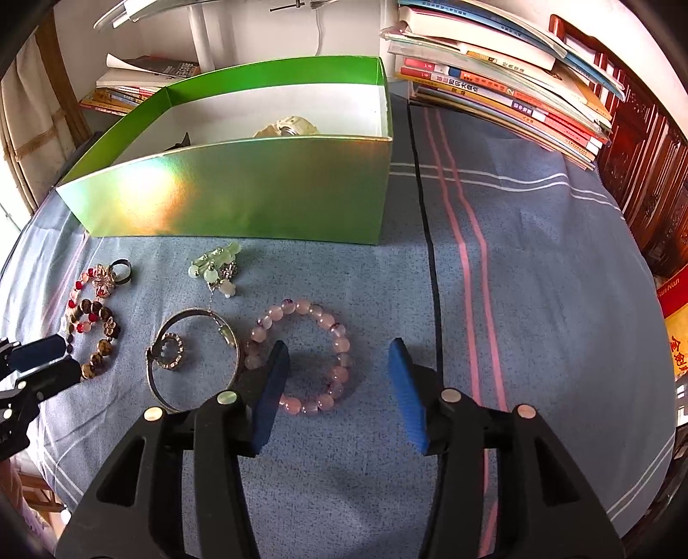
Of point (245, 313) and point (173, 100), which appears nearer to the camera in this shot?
point (245, 313)

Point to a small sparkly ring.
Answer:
(170,351)

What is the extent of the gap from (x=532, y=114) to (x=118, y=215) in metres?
0.46

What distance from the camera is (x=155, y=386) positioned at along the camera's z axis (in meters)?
0.12

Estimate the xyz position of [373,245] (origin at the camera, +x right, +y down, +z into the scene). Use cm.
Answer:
(2.0, -2.1, 16.3)

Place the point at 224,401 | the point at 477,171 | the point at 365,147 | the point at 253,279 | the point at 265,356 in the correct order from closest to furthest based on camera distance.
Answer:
1. the point at 224,401
2. the point at 365,147
3. the point at 265,356
4. the point at 253,279
5. the point at 477,171

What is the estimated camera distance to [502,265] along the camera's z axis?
0.15 metres

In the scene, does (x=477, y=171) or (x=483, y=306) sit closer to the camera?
(x=483, y=306)

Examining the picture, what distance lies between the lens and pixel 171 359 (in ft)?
0.41

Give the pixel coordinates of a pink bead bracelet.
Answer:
(301,353)

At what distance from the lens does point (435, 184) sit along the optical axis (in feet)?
0.64

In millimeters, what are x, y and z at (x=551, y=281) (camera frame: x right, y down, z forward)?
(151, 1, 145)

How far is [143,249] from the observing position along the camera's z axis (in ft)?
0.55

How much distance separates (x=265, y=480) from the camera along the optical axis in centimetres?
9.3

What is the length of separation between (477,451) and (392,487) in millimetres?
64

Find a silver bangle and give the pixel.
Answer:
[194,357]

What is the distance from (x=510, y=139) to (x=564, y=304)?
21.1cm

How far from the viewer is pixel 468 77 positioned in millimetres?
200

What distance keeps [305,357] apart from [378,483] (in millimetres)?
73

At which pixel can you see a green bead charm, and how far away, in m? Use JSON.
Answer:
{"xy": [213, 267], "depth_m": 0.139}

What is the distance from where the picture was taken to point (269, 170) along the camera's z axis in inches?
4.63
